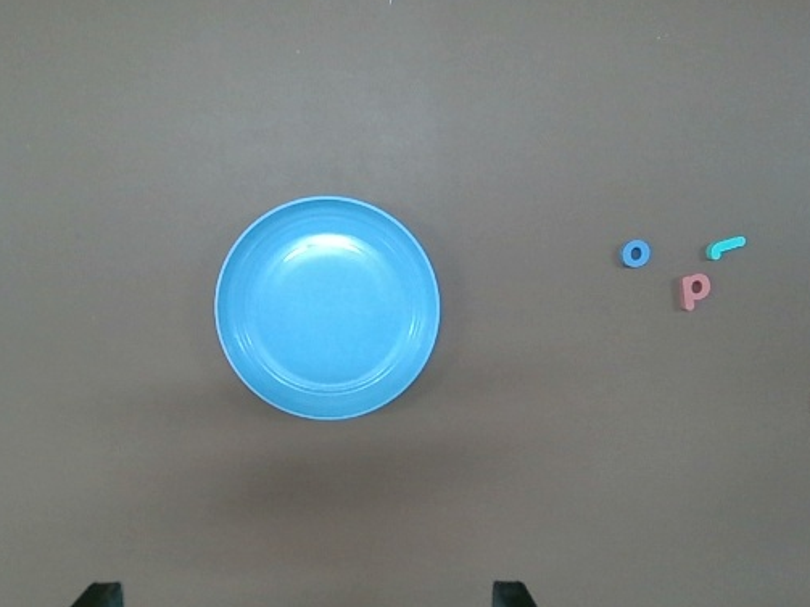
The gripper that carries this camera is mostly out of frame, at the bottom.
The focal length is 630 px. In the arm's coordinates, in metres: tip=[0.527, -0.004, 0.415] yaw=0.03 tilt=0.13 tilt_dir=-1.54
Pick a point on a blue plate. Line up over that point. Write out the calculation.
Blue plate: at (329, 305)
Spot straight below the gripper: (337, 329)
Error right in the picture ≈ -0.006 m
Error up in the picture ≈ 0.022 m
Picture right, in the arm's axes = (cos(yaw), sin(yaw)) = (cos(0.03), sin(0.03)) = (1.000, 0.030)
Picture up, in the arm's axes = (-sin(yaw), cos(yaw)) = (-0.030, 1.000)
Move = error right × picture right + error up × picture up = -0.006 × (1.000, 0.030) + 0.022 × (-0.030, 1.000) = (-0.007, 0.022) m
New position = tip + move = (0.527, -0.004) + (-0.007, 0.022) = (0.520, 0.018) m
Length of the move = √((-0.007)² + 0.022²) = 0.023 m
Lined up already (within 0.02 m)? 0.023 ≥ 0.02, so no
